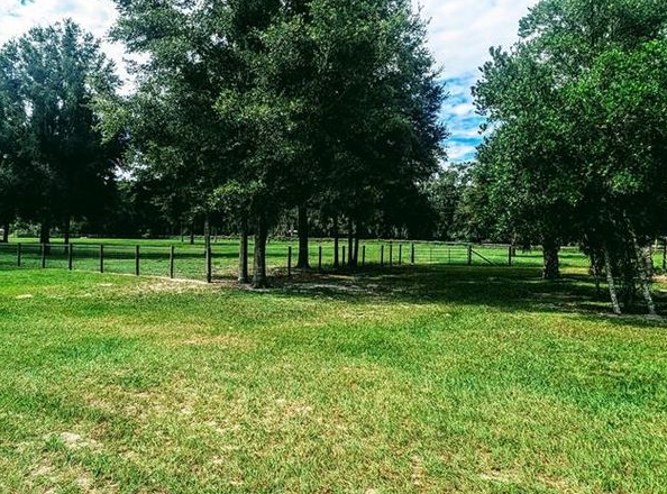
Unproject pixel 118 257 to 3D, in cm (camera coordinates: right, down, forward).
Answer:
(-1130, 37, 2992)

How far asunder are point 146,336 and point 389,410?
16.5 feet

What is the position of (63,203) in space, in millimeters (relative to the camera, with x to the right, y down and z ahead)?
(-17135, -3056, 36113)

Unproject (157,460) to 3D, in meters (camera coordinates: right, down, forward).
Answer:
(-1.22, 1.52, 4.15)

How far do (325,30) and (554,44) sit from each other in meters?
5.56

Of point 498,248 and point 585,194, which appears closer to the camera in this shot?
point 585,194

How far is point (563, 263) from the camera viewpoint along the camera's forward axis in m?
29.2

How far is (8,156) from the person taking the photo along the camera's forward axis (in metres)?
36.0

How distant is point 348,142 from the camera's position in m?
14.7

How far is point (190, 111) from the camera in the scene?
14.3 m

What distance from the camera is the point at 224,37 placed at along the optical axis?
1449cm

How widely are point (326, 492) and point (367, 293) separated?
10960 mm

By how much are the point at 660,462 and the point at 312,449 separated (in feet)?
8.48

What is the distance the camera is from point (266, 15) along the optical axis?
1411 cm

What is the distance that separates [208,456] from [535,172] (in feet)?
26.7

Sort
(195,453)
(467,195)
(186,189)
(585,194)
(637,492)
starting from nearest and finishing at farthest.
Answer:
1. (637,492)
2. (195,453)
3. (585,194)
4. (467,195)
5. (186,189)

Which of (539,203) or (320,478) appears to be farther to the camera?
(539,203)

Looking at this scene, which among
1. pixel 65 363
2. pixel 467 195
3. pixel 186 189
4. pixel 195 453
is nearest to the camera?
pixel 195 453

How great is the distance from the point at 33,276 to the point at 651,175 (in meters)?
17.8

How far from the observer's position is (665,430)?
163 inches

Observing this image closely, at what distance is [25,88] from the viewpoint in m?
36.0

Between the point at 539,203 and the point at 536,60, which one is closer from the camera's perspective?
the point at 539,203

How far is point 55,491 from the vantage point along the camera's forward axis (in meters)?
3.78
